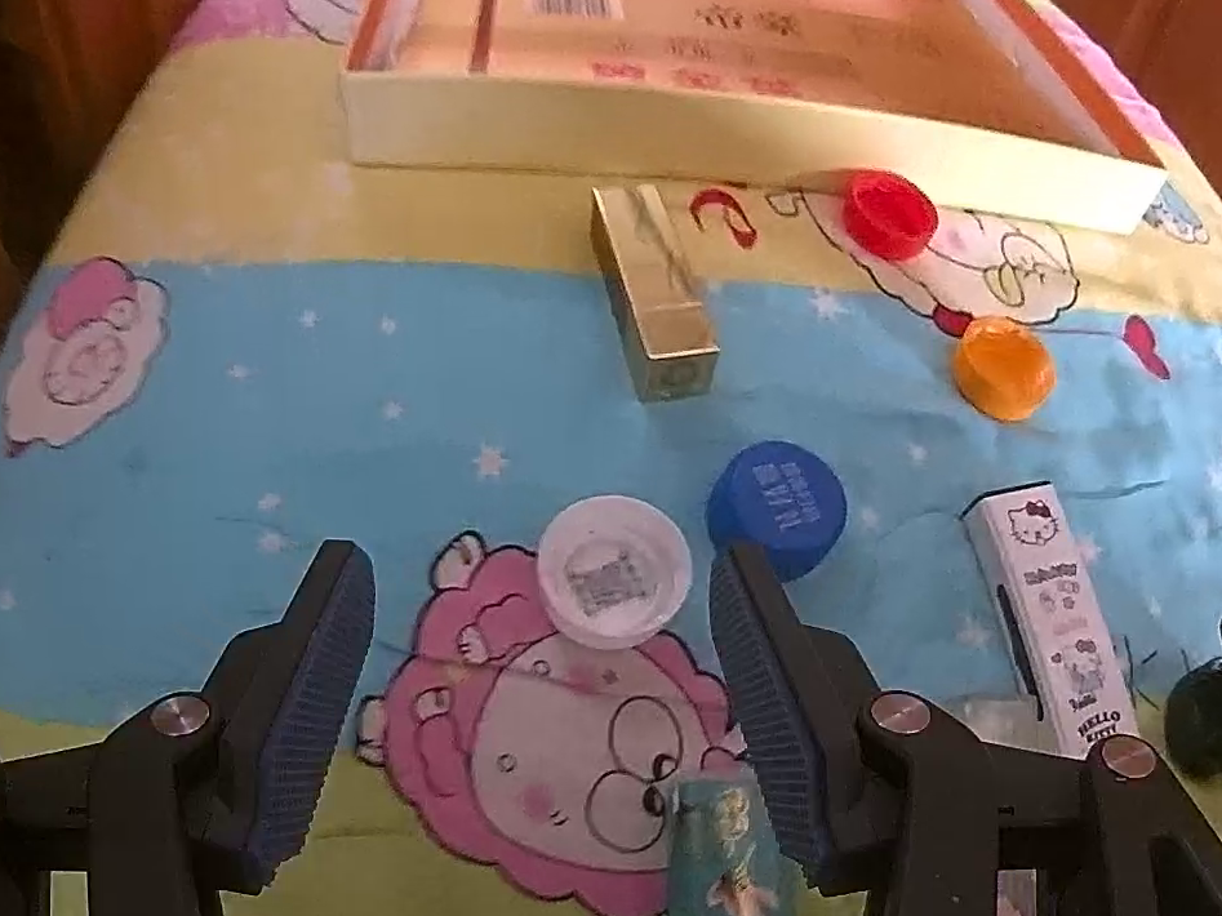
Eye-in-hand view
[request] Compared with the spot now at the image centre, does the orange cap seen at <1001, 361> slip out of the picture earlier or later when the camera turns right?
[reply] Later.
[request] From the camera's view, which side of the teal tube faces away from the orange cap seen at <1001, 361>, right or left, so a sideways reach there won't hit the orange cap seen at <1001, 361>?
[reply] Left.
